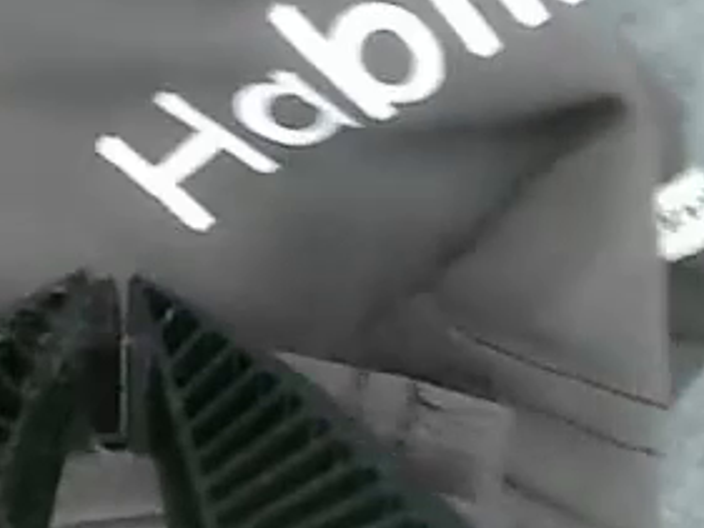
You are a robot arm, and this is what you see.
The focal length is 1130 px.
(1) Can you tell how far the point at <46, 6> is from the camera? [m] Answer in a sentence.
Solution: The camera sees the point at <46, 6> at a depth of 0.137 meters.
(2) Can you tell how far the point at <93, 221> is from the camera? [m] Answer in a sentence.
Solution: The camera sees the point at <93, 221> at a depth of 0.147 meters.
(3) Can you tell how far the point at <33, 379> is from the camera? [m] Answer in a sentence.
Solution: The camera sees the point at <33, 379> at a depth of 0.114 meters.
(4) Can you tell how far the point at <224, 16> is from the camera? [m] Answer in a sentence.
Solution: The camera sees the point at <224, 16> at a depth of 0.140 meters.
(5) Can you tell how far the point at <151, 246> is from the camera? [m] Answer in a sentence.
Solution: The camera sees the point at <151, 246> at a depth of 0.149 meters.
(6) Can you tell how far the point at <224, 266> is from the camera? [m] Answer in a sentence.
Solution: The camera sees the point at <224, 266> at a depth of 0.150 meters.
